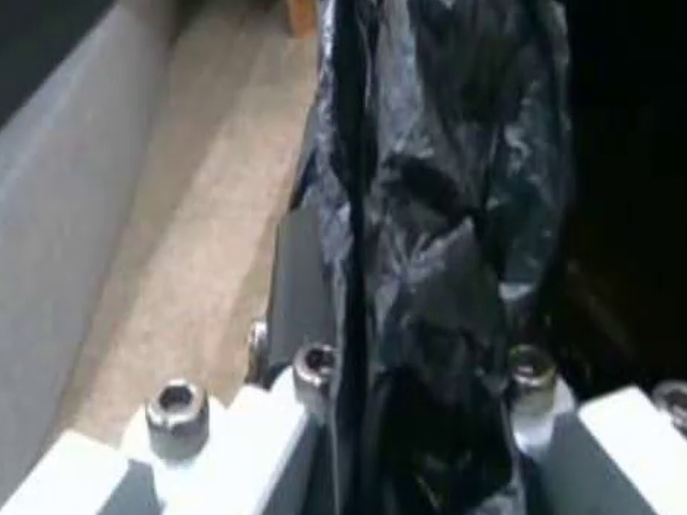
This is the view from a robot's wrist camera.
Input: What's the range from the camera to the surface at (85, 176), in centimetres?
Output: 72.2 centimetres
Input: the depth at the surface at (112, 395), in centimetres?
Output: 67.1 centimetres
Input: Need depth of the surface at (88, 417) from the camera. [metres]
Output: 0.659 metres
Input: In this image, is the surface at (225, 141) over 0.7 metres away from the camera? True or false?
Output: true
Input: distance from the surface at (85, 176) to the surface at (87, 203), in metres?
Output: 0.021 metres
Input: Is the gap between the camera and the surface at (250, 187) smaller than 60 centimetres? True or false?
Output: false
